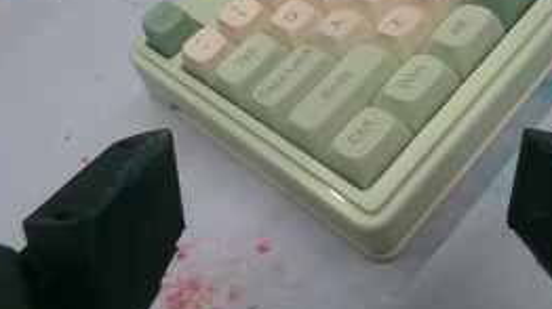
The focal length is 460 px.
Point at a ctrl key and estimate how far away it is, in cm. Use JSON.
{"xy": [373, 139], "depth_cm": 13.0}
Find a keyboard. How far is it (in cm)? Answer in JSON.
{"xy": [355, 53], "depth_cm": 14.7}
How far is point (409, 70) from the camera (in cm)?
13.8
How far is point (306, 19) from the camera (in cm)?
16.2
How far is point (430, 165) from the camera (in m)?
0.13
